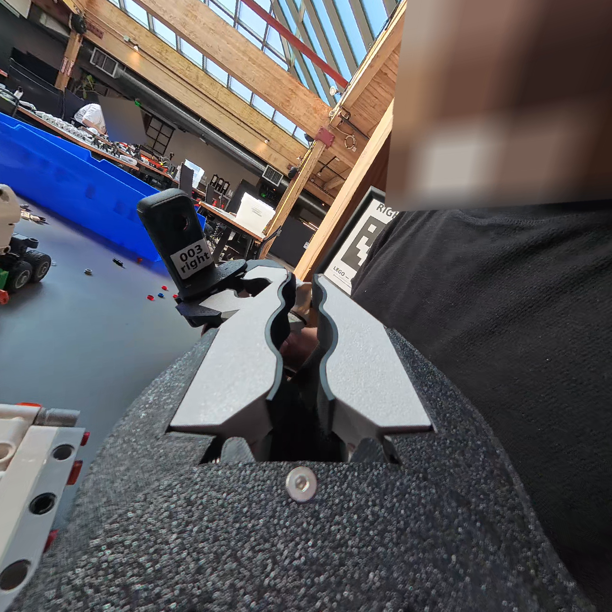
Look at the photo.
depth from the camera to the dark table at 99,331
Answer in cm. 24.4
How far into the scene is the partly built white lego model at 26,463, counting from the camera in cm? 8.2
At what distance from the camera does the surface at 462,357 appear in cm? 21.2
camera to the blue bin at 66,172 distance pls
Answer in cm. 41.5
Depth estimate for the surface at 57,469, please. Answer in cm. 8.5
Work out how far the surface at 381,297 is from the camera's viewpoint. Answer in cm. 31.7
